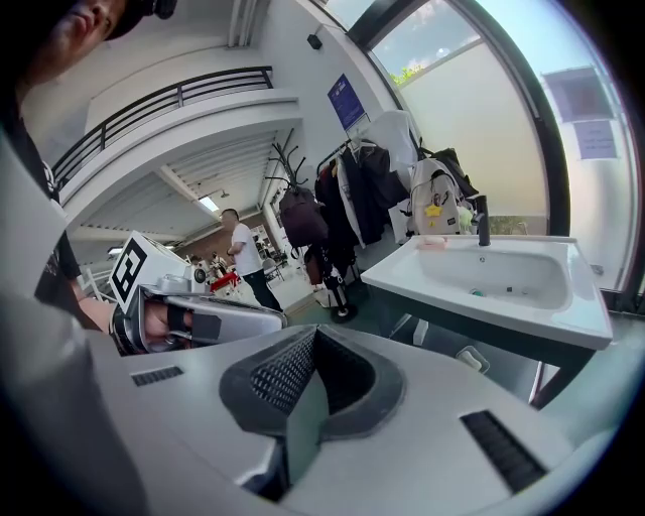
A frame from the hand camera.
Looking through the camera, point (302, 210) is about 104 centimetres away.
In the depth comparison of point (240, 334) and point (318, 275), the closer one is point (240, 334).
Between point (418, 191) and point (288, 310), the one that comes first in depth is point (418, 191).
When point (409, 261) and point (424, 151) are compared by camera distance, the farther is point (424, 151).
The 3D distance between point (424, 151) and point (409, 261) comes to 70 centimetres.
